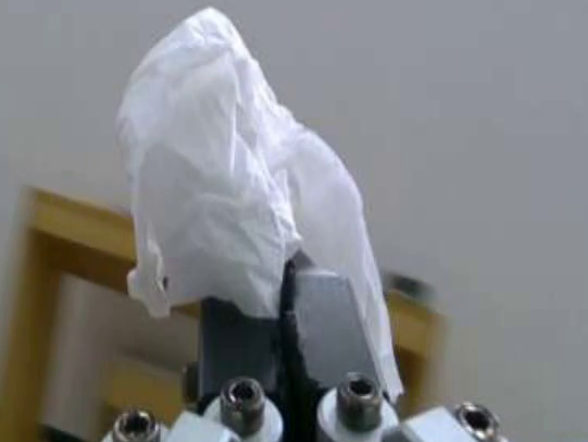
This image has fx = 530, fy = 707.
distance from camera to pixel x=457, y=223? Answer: 85.7 inches.
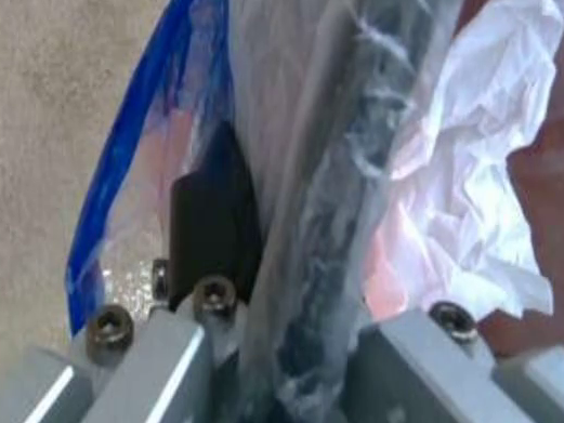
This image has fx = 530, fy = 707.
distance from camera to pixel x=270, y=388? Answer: 3.6 inches.
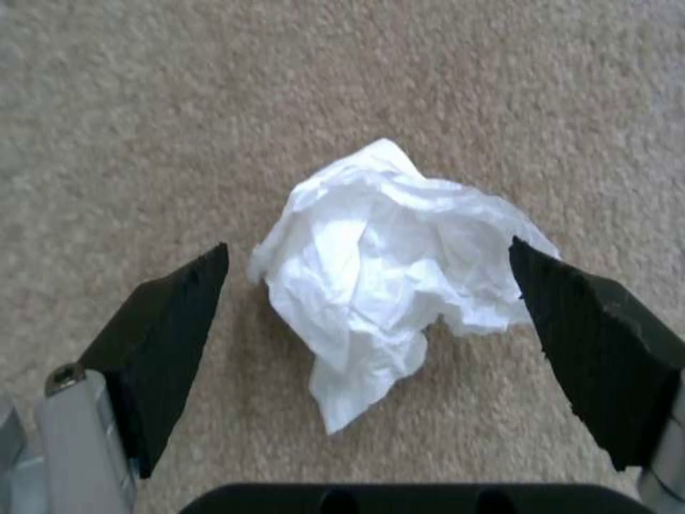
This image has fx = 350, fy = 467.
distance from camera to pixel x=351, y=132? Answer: 5.7 inches.
